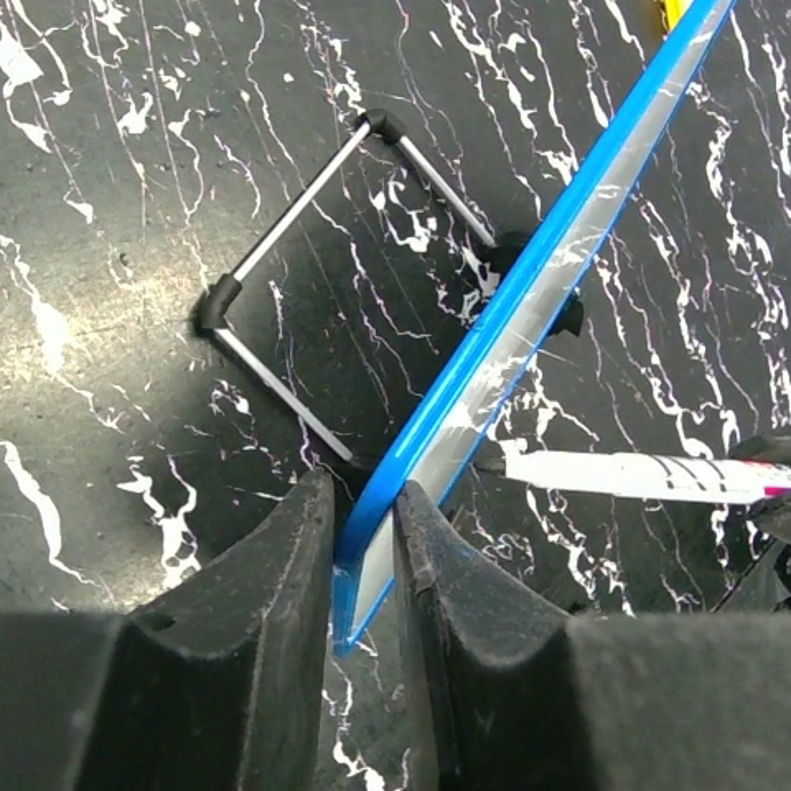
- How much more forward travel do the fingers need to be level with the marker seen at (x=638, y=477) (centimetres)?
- The marker seen at (x=638, y=477) is 0.6 centimetres ahead.
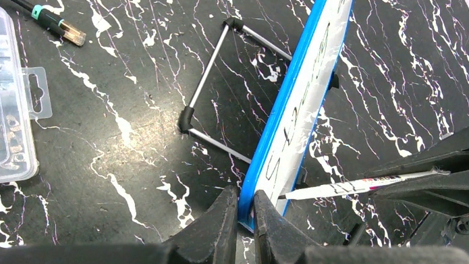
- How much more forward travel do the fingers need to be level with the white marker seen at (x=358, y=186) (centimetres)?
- The white marker seen at (x=358, y=186) is 4.7 centimetres ahead.
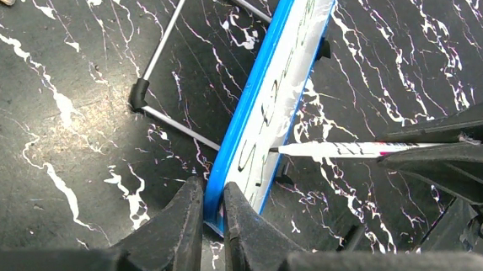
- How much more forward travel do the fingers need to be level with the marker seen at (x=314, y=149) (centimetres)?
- The marker seen at (x=314, y=149) is 7.1 centimetres ahead.
